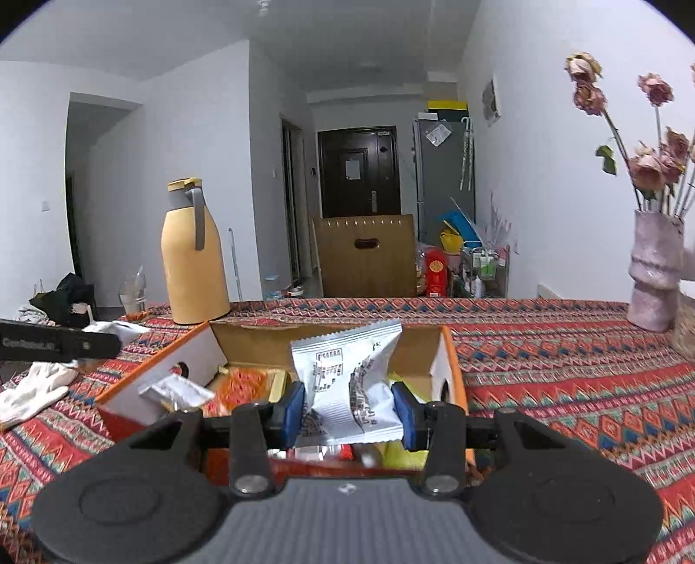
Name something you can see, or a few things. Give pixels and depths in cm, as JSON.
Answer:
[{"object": "open box", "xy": [457, 373], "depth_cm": 26.8}]

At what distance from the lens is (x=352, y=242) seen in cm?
121.0

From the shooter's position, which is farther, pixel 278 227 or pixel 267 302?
pixel 278 227

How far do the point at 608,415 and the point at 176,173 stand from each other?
3423 millimetres

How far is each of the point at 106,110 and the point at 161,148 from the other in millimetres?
1252

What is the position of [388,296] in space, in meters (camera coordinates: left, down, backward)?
(-0.152, -0.066, -1.248)

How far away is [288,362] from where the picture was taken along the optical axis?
426mm

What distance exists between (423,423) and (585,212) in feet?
3.98

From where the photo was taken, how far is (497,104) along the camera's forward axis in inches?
64.84

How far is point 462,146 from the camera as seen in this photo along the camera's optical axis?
261.5 cm

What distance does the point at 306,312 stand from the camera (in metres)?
0.65

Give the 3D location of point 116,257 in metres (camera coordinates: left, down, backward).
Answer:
(2.707, -0.656, -3.019)

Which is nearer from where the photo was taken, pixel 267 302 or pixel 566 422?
pixel 566 422

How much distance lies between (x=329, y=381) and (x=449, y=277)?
6.481ft

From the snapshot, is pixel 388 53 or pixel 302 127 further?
pixel 302 127

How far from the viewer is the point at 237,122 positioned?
7.929 ft

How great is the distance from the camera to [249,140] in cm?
247.2

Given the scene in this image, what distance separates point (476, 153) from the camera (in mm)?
2482
